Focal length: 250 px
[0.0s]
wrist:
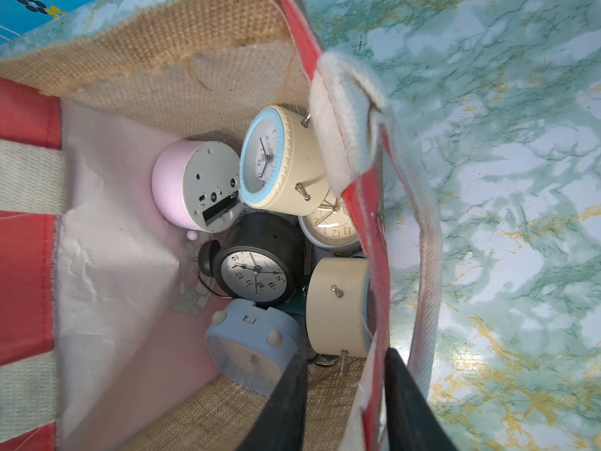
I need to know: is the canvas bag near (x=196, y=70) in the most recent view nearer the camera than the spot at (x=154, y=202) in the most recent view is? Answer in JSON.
{"answer": true}
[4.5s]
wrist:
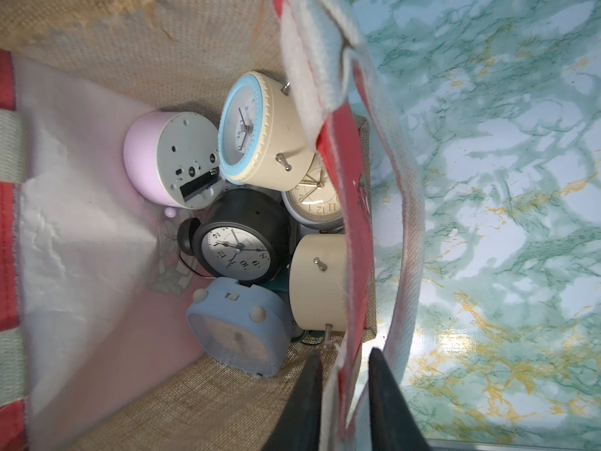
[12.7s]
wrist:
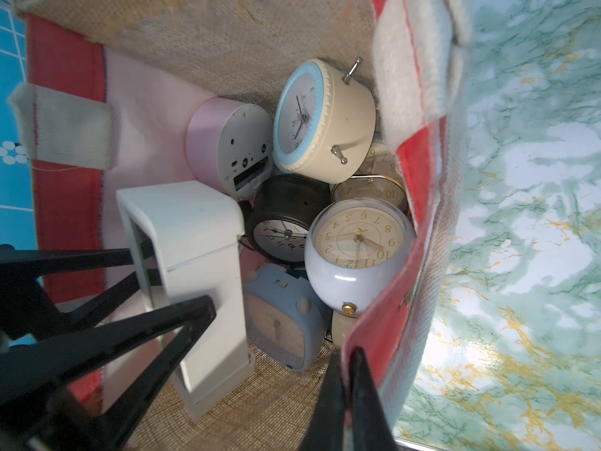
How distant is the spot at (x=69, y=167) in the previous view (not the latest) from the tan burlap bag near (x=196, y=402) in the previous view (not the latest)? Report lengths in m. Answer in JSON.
{"answer_m": 0.193}
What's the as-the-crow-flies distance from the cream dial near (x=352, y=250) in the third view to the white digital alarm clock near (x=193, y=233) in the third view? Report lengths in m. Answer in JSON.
{"answer_m": 0.104}
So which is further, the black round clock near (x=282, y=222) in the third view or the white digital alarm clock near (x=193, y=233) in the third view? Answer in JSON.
{"answer": "black round clock"}
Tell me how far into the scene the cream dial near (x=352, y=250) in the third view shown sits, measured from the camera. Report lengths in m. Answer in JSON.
{"answer_m": 0.182}
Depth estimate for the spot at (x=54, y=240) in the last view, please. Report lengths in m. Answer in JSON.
{"answer_m": 0.182}
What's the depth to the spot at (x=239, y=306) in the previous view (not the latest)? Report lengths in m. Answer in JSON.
{"answer_m": 0.241}
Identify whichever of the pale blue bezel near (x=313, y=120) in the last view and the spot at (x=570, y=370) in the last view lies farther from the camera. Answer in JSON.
{"answer": "spot at (x=570, y=370) in the last view"}
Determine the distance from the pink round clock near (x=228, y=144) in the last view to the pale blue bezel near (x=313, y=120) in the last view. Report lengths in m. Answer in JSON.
{"answer_m": 0.084}
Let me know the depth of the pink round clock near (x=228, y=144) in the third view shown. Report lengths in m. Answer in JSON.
{"answer_m": 0.225}
